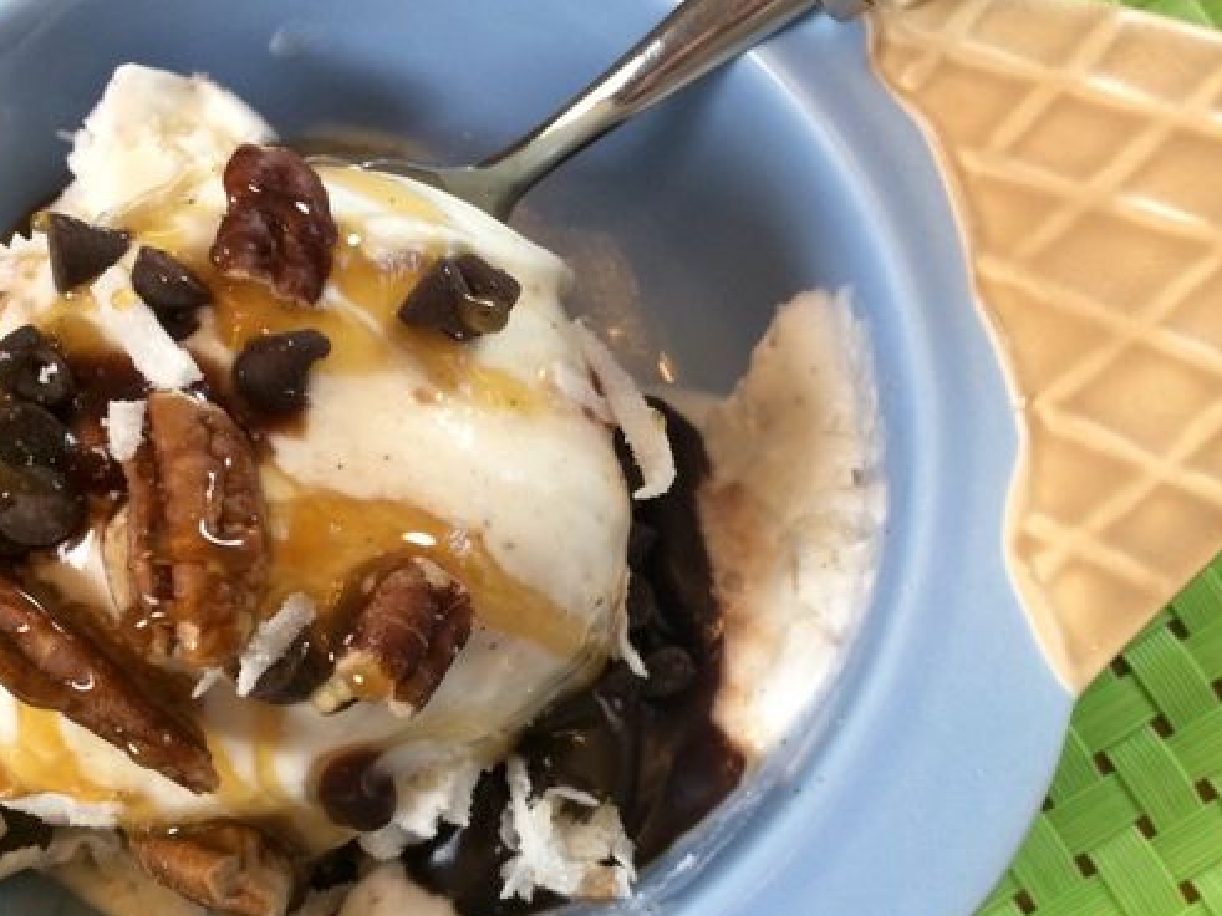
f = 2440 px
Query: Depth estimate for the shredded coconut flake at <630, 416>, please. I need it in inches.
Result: 8.7 in
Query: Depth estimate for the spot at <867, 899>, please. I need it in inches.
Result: 8.2 in
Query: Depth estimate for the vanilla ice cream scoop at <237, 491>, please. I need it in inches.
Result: 7.5 in
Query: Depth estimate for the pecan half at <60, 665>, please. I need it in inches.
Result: 7.5 in
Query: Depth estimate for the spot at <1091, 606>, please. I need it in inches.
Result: 8.1 in
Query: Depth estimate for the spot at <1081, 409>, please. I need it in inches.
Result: 8.2 in
